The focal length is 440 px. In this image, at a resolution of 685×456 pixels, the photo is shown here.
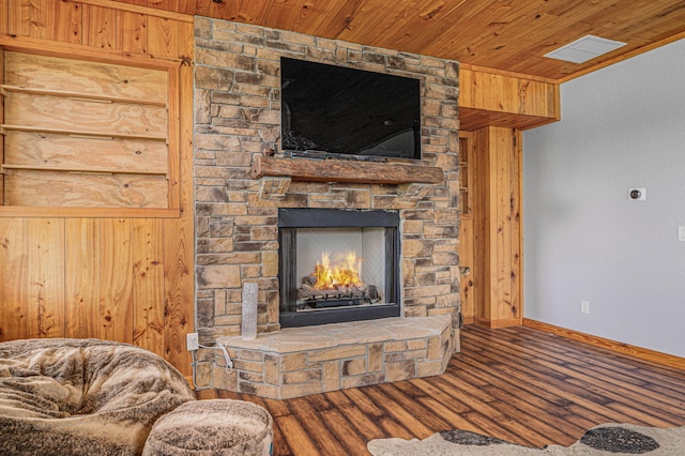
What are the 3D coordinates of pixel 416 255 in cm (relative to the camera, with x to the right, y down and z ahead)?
(62, 23, 363)

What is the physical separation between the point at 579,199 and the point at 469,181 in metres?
1.16

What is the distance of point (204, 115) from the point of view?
2.97 metres

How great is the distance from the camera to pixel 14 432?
1.37 m

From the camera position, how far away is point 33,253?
2656 millimetres

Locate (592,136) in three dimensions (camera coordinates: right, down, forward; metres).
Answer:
(2.30, -0.84, 4.02)

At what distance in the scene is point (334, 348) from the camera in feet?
9.50

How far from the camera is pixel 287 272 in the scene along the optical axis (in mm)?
3346

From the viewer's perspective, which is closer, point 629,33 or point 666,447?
point 666,447

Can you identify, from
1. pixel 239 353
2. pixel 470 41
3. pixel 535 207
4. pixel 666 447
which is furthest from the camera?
pixel 535 207

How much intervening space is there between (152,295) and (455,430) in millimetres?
2063

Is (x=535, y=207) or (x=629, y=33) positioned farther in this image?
(x=535, y=207)

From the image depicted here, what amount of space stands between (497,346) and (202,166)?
2.94m

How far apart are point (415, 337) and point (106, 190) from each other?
2.40 m

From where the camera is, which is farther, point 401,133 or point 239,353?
point 401,133

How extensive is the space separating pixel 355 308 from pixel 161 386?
1894mm

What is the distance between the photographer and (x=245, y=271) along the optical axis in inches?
121

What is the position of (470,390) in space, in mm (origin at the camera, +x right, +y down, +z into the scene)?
(842, 1067, 2869)

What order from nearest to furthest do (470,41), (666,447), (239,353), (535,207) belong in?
(666,447), (239,353), (470,41), (535,207)

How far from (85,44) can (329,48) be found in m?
1.64

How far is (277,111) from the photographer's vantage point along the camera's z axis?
10.4ft

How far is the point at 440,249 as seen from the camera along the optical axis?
12.3 feet

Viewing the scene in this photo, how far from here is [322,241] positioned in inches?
143
